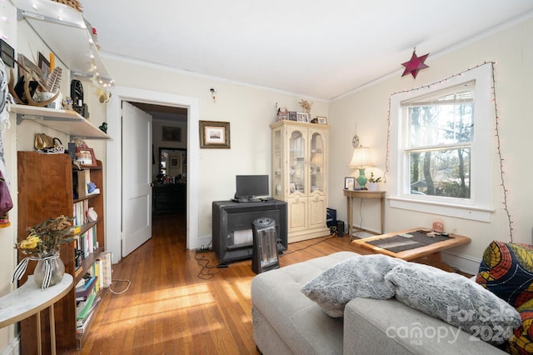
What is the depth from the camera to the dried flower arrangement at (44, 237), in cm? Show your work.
Edges: (16, 248), (73, 220)
Real span parallel to the image plane ≈ 32.9 cm
Span in pixels = √((73 - 16)² + (248 - 220)²) = 64 px
Focal length ≈ 210 px
Depth = focal length · real span / span in pixels = 210 · 32.9 / 64 = 108.0 cm
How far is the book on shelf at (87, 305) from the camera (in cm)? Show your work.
Edges: (95, 293), (76, 319)
Real span parallel to the image plane ≈ 23.2 cm
Span in pixels = √((95 - 76)² + (319 - 293)²) = 32 px
Depth = focal length · real span / span in pixels = 210 · 23.2 / 32 = 152.2 cm
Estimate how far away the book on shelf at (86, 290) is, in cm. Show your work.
Edges: (75, 297), (96, 279)
Real span parallel to the image plane ≈ 21.0 cm
Span in pixels = √((96 - 75)² + (297 - 279)²) = 28 px
Depth = focal length · real span / span in pixels = 210 · 21.0 / 28 = 157.5 cm
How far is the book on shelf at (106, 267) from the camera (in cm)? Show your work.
Edges: (104, 251), (106, 287)
Real span parallel to the image plane ≈ 33.5 cm
Span in pixels = √((106 - 104)² + (287 - 251)²) = 36 px
Depth = focal length · real span / span in pixels = 210 · 33.5 / 36 = 195.4 cm
